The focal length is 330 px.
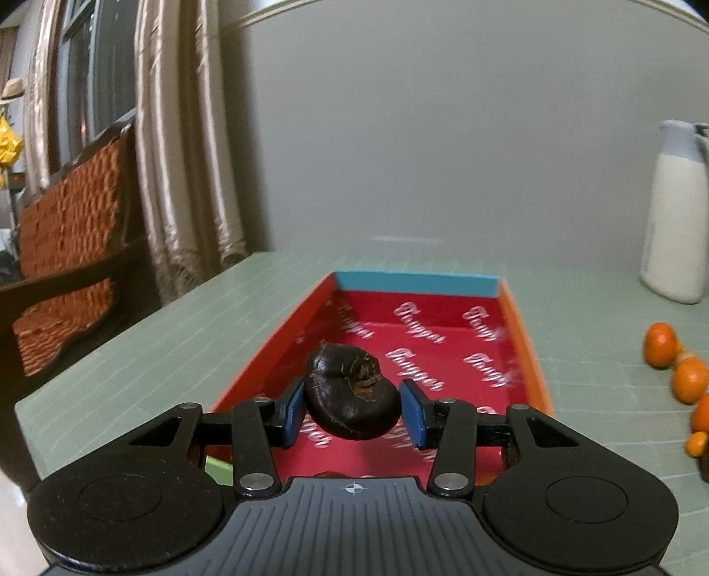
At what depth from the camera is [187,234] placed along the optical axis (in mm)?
622

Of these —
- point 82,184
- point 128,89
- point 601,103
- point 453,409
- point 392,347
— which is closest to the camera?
point 453,409

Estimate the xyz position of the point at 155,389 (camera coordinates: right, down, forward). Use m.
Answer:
(-0.188, 0.079, 0.267)

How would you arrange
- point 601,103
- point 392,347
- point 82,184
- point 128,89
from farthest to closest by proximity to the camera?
point 128,89, point 82,184, point 601,103, point 392,347

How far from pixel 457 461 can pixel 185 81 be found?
78.6cm

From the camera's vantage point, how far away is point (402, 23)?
433 mm

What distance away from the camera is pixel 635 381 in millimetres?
217

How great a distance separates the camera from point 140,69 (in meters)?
0.47

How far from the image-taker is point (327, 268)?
0.54 metres

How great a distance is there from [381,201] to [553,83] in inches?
15.55

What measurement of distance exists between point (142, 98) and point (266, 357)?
26.75 inches

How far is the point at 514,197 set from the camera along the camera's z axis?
1.634ft

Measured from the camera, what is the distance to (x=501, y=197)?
50.7 cm

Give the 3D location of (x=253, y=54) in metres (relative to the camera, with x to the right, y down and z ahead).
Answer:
(-0.223, -0.556, 0.552)

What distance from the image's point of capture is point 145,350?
0.33 metres

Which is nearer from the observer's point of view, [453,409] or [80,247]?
[453,409]

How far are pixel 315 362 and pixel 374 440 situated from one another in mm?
102

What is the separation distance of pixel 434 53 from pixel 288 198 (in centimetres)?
41.6

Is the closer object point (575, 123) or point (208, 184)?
point (575, 123)

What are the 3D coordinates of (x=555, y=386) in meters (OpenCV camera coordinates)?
(0.169, 0.067, 0.236)

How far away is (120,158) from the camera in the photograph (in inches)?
24.53

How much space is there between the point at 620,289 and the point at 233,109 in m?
0.83

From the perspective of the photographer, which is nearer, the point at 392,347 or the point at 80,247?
the point at 392,347
